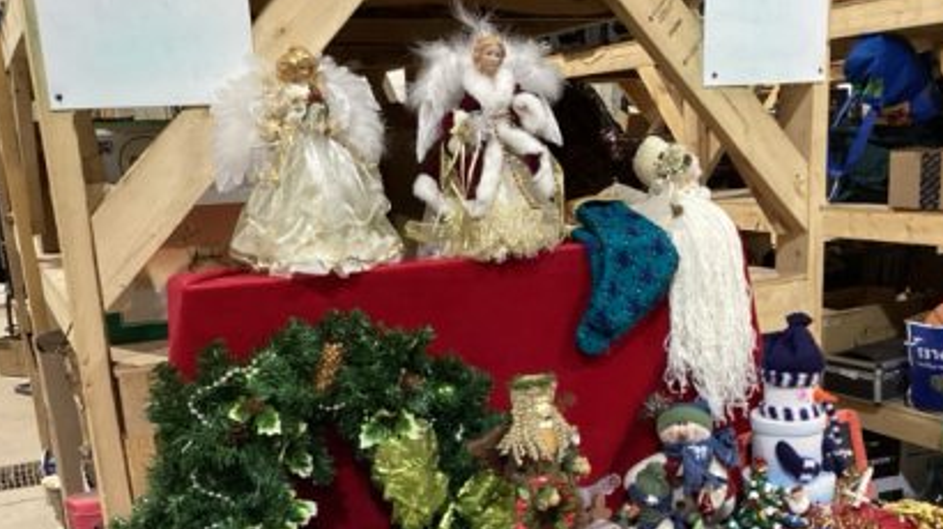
From the camera's viewpoint, the closer of the surface at (493, 277) and the surface at (801, 12) is the surface at (493, 277).
The actual distance between the artificial pine garland at (258, 504) and the white angel figurine at (486, 146) is close to 0.64 m.
The Euclidean distance from the surface at (493, 277) to the surface at (739, 380) measures 0.46 m.
Measured in 3D, the distance from the surface at (251, 272) to the surface at (801, 12) is 1.11 m.
Measured from the camera, the white angel figurine at (486, 146) is 2.10 m away.
The artificial pine garland at (258, 504) is at a depth of 1.90 m.
